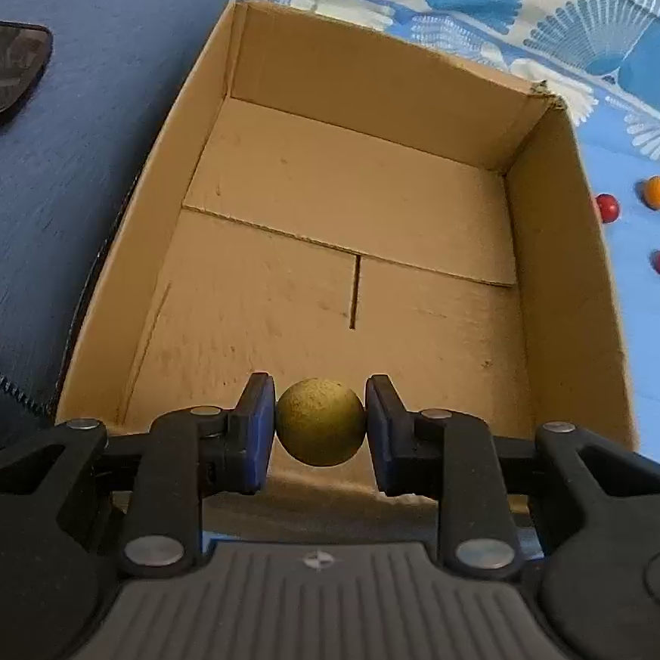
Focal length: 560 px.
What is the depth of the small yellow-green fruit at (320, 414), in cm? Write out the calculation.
Real span ≈ 2.1 cm
Opposite edges: (320, 379), (320, 466)
Span in pixels = 466 − 379 = 87 px
Depth = focal length × real span / span in pixels = 560 × 2.1 / 87 = 13.5 cm
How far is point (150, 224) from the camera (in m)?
0.314
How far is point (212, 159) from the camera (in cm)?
43.4
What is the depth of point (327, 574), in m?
0.057
